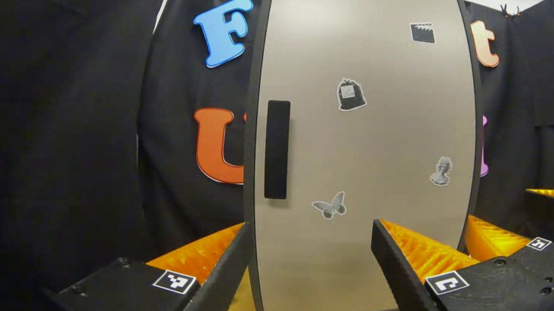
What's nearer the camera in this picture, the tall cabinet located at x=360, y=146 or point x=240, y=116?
tall cabinet located at x=360, y=146
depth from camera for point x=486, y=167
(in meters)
0.736
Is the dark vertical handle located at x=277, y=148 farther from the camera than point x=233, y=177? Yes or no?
no
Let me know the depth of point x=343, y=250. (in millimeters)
364
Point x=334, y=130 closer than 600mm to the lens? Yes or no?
yes
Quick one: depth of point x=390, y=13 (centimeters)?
31.6
